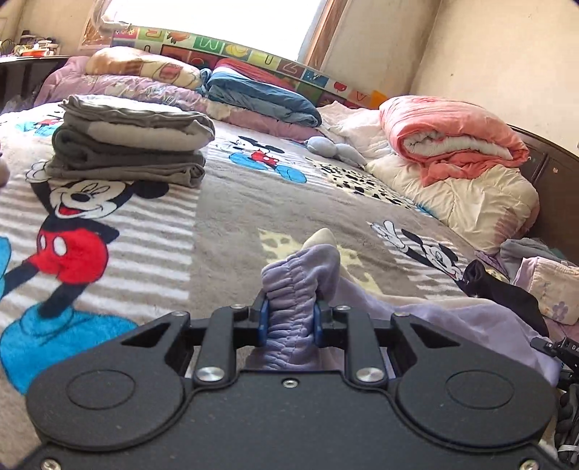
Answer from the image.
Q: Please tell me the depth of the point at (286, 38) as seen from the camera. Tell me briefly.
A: Somewhere near 141.4 cm.
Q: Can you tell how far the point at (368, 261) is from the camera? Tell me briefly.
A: 36.4 cm, roughly.
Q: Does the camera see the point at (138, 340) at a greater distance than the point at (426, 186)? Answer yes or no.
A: No
